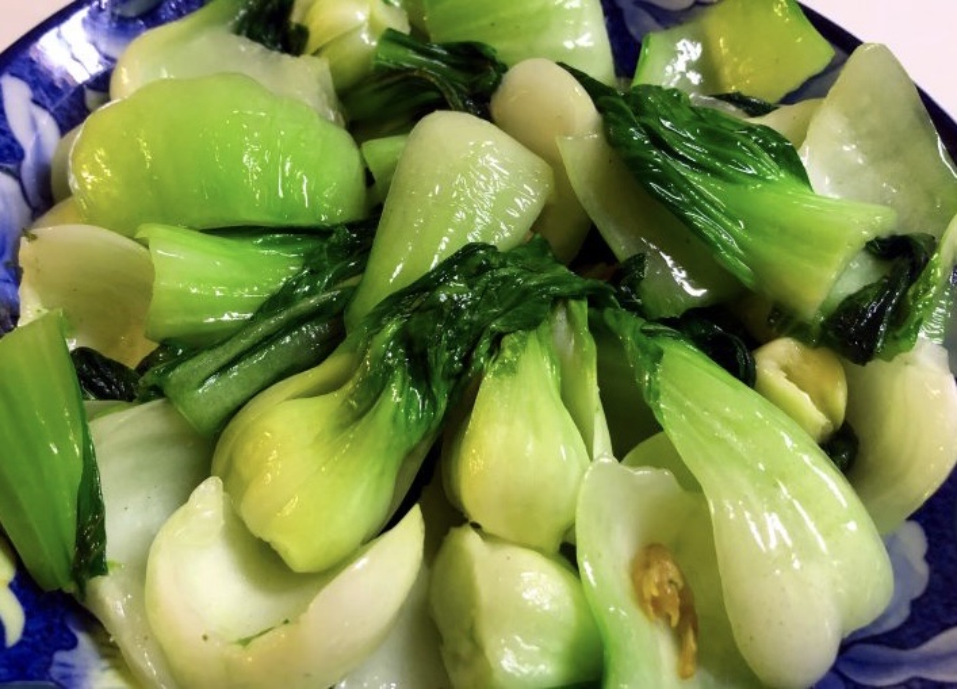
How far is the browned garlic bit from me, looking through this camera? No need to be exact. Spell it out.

Thirty centimetres.

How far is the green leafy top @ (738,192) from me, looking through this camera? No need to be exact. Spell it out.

Thirty-three centimetres.

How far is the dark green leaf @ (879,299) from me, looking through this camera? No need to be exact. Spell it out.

Thirty-three centimetres.

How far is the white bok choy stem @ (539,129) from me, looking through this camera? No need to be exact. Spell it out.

Thirty-five centimetres.

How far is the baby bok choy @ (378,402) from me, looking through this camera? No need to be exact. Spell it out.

Thirty centimetres.

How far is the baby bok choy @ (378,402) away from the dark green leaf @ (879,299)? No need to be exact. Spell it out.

Twelve centimetres.

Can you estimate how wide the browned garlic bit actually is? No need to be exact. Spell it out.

One centimetre.

